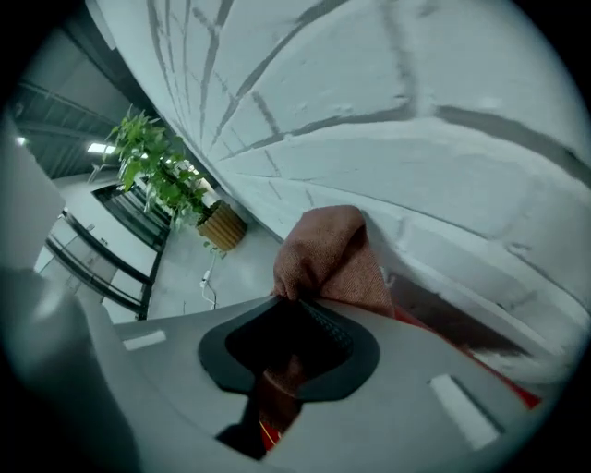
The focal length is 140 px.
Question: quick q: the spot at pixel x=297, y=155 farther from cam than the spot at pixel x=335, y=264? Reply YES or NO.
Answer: YES

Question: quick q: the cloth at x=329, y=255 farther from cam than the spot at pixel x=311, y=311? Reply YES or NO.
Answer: YES

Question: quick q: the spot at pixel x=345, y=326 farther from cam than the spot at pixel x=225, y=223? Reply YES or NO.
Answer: NO

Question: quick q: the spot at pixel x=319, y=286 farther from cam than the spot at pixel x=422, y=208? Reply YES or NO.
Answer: YES

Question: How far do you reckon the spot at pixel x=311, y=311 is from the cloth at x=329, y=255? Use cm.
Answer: 4

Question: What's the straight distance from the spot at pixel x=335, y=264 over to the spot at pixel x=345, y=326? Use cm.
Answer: 5

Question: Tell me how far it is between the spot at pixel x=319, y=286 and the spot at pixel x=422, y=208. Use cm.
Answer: 9

